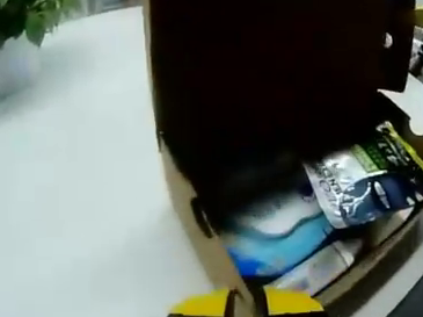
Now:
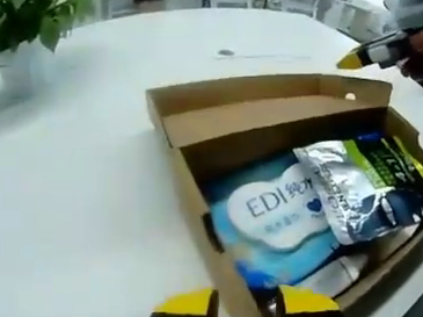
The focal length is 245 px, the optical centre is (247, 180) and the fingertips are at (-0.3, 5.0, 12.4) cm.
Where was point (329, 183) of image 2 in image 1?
[320, 167]
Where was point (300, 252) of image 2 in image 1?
[293, 237]
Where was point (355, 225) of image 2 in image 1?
[348, 209]
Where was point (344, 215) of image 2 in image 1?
[337, 199]
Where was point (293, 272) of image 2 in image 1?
[286, 258]
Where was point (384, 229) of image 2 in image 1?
[377, 212]
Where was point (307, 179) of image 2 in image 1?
[298, 164]
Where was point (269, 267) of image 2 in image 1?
[261, 254]
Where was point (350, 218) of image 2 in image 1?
[343, 202]
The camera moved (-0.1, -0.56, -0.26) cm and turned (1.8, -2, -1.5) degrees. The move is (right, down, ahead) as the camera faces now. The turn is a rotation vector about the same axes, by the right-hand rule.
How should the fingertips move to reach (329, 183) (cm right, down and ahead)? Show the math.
In image 1: (320, 167)
Lens distortion: small
With the camera's turn undone = (320, 167) rotated by (-1.8, 2, 1.5) degrees = (330, 177)
Disparity in y = 177 - 183 = -6 px, too small to triangulate
Depth ≈ 21.8 cm
Right of the camera ≈ 7.6 cm
Down from the camera ≈ 0.3 cm
From the fingertips = (right, down, depth) - fingertips = (7.6, 0.3, 21.8) - (-0.3, 5.0, 12.4) = (7.9, -4.7, 9.4) cm
Between the fingers? no
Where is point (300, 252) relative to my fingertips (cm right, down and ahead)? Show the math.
In image 1: (293, 237)
Lens distortion: small
With the camera's turn undone = (293, 237) rotated by (-1.8, 2, 1.5) degrees = (301, 247)
Disparity in y = 247 - 252 = -5 px, too small to triangulate
Depth ≈ 20.6 cm
Right of the camera ≈ 4.7 cm
Down from the camera ≈ 6.3 cm
From the fingertips = (right, down, depth) - fingertips = (4.7, 6.3, 20.6) - (-0.3, 5.0, 12.4) = (5.0, 1.3, 8.2) cm
Between the fingers? no
